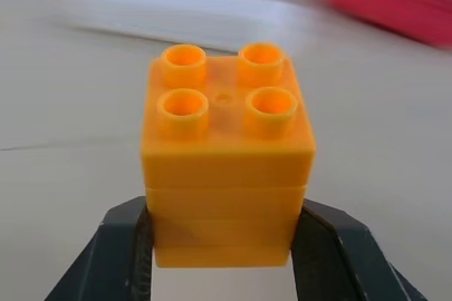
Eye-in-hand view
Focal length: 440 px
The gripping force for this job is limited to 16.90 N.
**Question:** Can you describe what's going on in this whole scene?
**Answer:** An orange toy building block with four hollow studs on top is positioned between two dark gripper fingers. Behind it is a pale, whitish-grey surface, with a blurry red object in the upper right corner.

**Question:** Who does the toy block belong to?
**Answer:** The photo can't tell.

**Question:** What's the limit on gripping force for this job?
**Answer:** The gripping force is limited to 16.90 N.

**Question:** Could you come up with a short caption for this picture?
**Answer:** Toy brick between gripper fingers

**Question:** What does the orange cube near (228,154) measure lengthwise? Round it. Write numbers in words.
**Answer:** five centimetres

